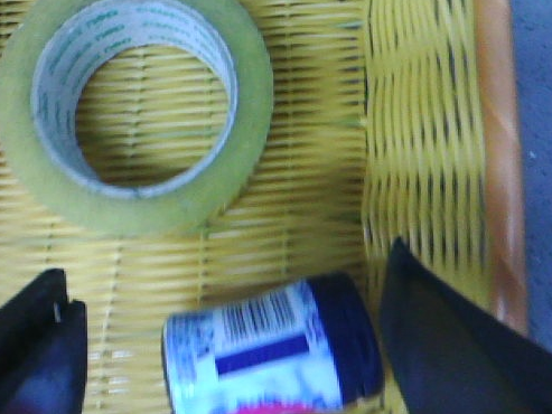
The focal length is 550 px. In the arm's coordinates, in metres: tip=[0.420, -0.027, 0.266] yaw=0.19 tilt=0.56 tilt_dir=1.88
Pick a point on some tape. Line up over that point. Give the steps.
Tape: pixel (113, 9)
Going straight down, the gripper lands at: (253, 283)
Error right in the image: about -0.053 m
Error up in the image: about 0.114 m
Image right, in the arm's axes = (cos(yaw), sin(yaw)) = (cos(0.19), sin(0.19)) = (0.982, 0.189)
Image up, in the arm's axes = (-sin(yaw), cos(yaw)) = (-0.189, 0.982)
Move = error right * image right + error up * image up = -0.053 * (0.982, 0.189) + 0.114 * (-0.189, 0.982) = (-0.074, 0.102) m
New position = tip + move = (0.420, -0.027) + (-0.074, 0.102) = (0.346, 0.075) m
Distance to move = sqrt((-0.074)^2 + 0.102^2) = 0.126 m
Lined up before moving (within 0.02 m)? 0.126 >= 0.02, so no
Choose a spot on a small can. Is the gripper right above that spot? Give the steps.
Small can: pixel (290, 351)
Going straight down, the gripper lands at: (253, 283)
Error right in the image: about 0.014 m
Error up in the image: about -0.023 m
Image right, in the arm's axes = (cos(yaw), sin(yaw)) = (cos(0.19), sin(0.19)) = (0.982, 0.189)
Image up, in the arm's axes = (-sin(yaw), cos(yaw)) = (-0.189, 0.982)
Move = error right * image right + error up * image up = 0.014 * (0.982, 0.189) + (-0.023) * (-0.189, 0.982) = (0.018, -0.020) m
New position = tip + move = (0.420, -0.027) + (0.018, -0.020) = (0.438, -0.047) m
Distance to move = sqrt(0.018^2 + (-0.020)^2) = 0.027 m
Lined up (within 0.02 m)? 0.027 >= 0.02, so no
